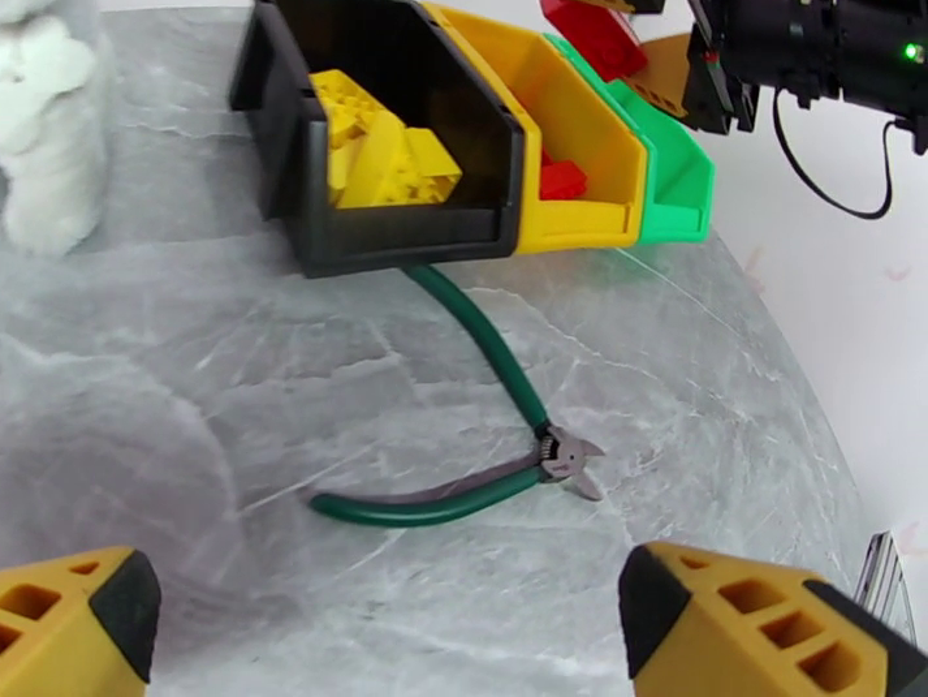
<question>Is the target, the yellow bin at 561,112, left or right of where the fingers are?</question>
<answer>right</answer>
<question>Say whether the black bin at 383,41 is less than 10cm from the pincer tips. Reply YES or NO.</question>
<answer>NO</answer>
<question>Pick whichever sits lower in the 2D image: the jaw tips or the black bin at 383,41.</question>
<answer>the jaw tips</answer>
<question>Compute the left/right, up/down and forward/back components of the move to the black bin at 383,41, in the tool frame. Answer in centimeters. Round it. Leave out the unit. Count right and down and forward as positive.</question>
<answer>(-1, -9, 31)</answer>
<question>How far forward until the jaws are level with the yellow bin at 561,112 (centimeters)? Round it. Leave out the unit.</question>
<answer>34</answer>
